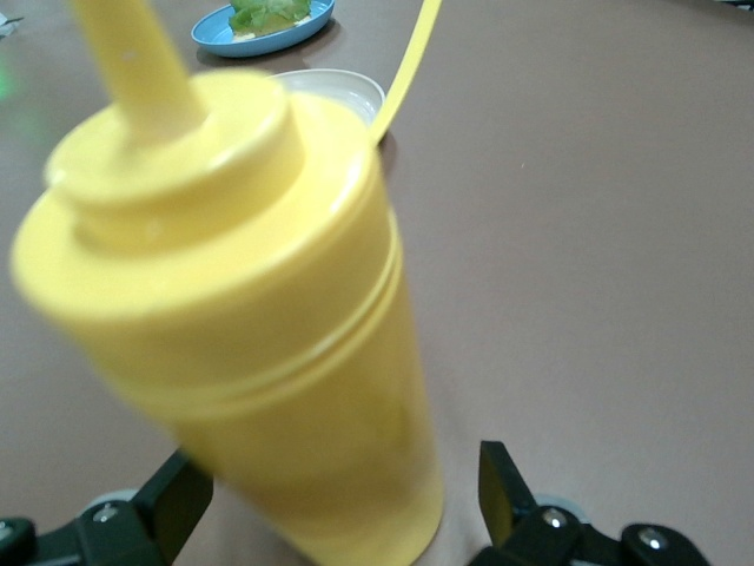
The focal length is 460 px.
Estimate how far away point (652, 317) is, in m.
0.227
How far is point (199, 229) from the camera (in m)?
0.061
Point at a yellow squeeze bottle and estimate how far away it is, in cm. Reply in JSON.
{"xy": [207, 241], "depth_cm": 6.2}
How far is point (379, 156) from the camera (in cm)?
37.0
